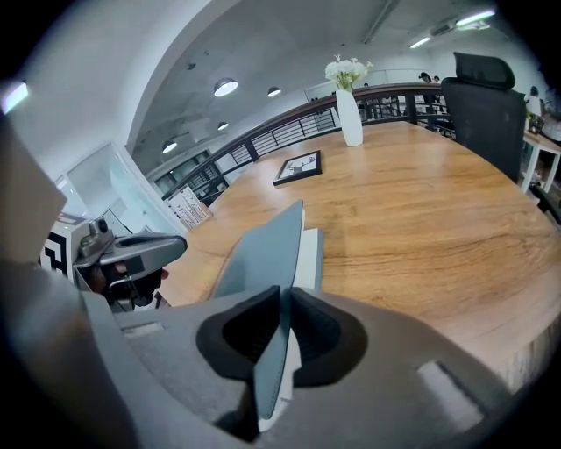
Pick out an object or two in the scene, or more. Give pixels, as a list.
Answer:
- cover (262, 254)

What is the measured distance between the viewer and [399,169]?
0.751 ft

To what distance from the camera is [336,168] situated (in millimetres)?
336

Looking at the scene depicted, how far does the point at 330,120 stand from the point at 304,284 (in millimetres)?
6497

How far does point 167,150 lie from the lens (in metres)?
3.200

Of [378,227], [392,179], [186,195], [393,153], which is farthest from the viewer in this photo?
[186,195]

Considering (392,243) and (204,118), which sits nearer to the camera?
(392,243)

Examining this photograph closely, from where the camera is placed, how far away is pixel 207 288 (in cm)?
20.3

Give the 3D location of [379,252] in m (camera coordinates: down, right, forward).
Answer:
(0.038, 0.119, 0.139)

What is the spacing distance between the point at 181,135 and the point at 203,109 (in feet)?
4.108

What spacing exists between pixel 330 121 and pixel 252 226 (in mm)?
6385

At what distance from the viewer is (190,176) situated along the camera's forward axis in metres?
1.438

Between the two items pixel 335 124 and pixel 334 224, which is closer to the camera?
pixel 334 224

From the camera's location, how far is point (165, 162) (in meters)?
3.397

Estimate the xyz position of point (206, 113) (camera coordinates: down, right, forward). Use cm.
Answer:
(-395.1, -281.7, 366.4)

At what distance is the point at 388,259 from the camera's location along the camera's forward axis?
128 mm

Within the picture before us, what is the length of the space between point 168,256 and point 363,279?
22.7 cm

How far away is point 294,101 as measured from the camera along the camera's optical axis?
14.453ft
